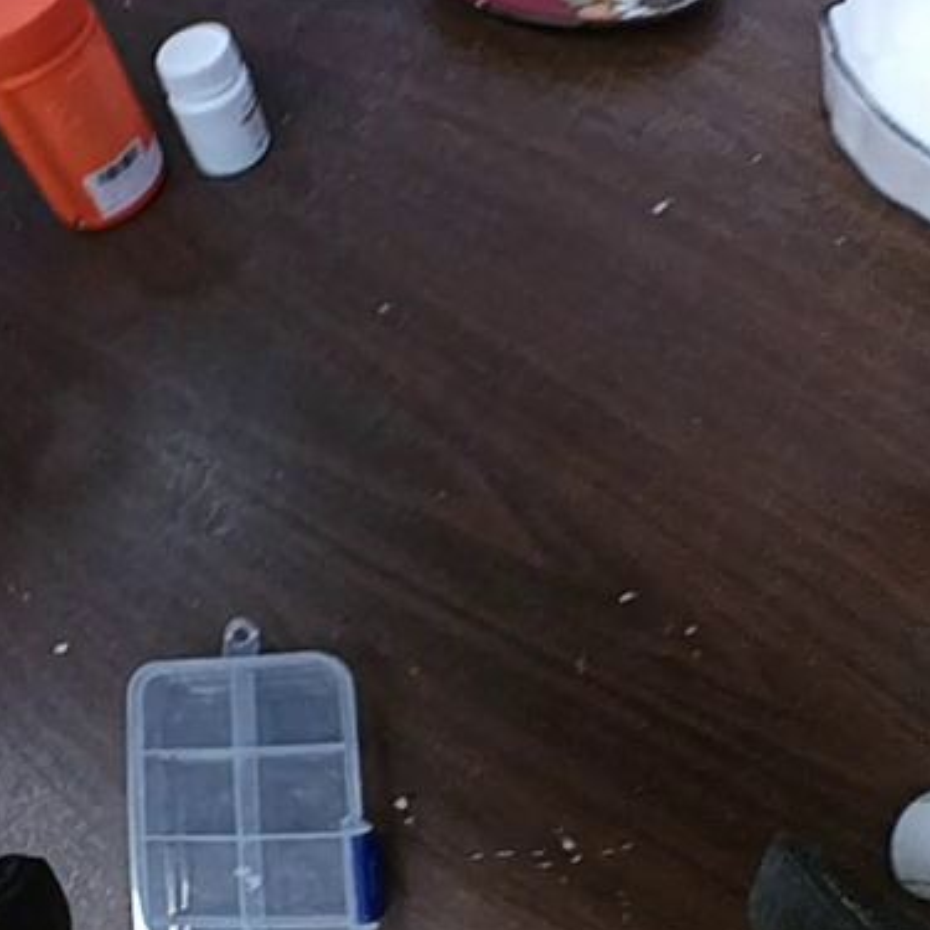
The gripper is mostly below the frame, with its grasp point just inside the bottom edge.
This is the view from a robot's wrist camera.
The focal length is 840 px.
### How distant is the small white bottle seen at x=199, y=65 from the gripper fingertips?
28.6 centimeters

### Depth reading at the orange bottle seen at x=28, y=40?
23.9 centimeters

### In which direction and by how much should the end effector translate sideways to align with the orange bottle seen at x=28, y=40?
Left 12.5 centimeters

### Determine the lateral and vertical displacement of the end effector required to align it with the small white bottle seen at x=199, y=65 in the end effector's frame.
Left 7.5 centimeters / up 10.8 centimeters

